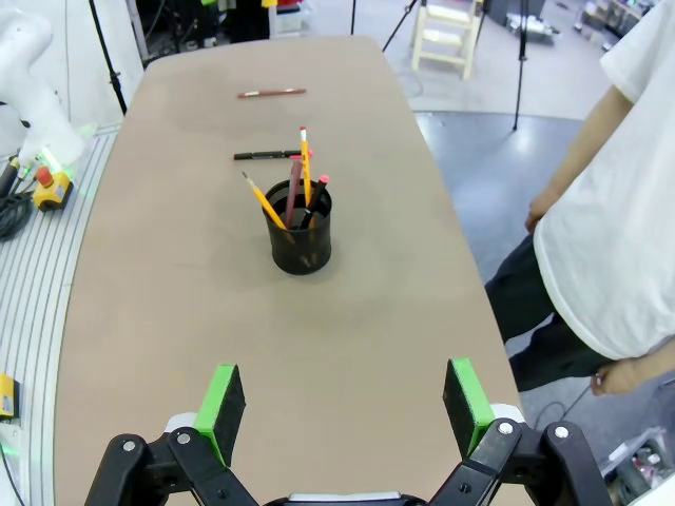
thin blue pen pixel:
not in frame
est. distance point (498,227) to the copper-brown pen seen at (271,93):
1.43 m
